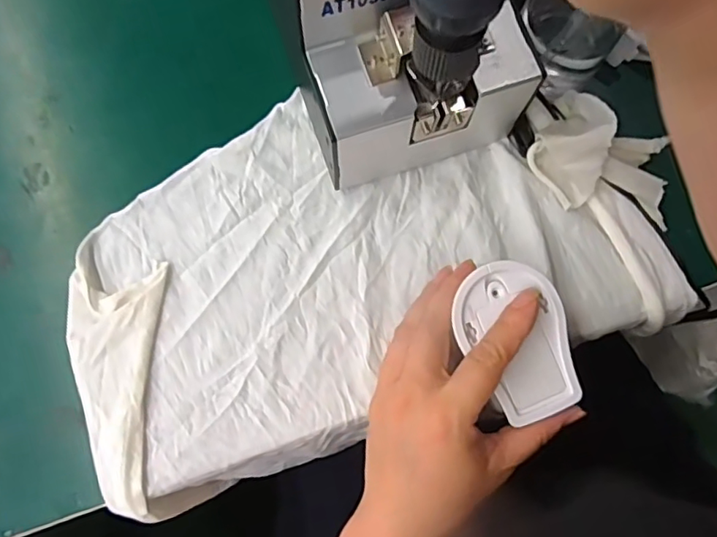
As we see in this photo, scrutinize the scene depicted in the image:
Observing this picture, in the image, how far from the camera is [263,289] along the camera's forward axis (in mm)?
365

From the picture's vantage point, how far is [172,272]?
367 millimetres

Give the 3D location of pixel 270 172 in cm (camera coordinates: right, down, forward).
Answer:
(-6.0, -6.5, 38.5)

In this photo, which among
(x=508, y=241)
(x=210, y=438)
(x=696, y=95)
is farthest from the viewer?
(x=508, y=241)

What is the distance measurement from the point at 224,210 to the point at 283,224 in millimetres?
40

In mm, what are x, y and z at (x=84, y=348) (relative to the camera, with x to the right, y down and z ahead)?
(-169, 49, 349)

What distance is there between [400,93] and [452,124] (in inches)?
1.55

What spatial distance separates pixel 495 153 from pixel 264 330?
0.20 metres

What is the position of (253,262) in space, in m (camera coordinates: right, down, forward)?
(-0.069, -0.004, 0.368)

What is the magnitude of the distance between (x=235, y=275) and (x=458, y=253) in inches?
5.77

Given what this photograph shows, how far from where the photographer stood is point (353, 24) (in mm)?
322

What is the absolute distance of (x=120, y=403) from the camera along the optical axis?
0.34 meters

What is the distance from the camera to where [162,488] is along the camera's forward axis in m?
0.34

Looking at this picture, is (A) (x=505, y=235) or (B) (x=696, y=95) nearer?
(B) (x=696, y=95)

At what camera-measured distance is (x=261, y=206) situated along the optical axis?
14.94 inches

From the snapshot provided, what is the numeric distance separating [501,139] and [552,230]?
71 mm

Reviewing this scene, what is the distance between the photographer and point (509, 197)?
1.240ft

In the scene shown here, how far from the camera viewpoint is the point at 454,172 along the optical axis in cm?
38.2

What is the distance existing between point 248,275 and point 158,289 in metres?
0.06

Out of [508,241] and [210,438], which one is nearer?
[210,438]

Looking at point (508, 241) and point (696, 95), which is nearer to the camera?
point (696, 95)

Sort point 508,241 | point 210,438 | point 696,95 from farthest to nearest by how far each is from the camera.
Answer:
point 508,241 > point 210,438 > point 696,95

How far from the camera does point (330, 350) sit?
35.7 centimetres
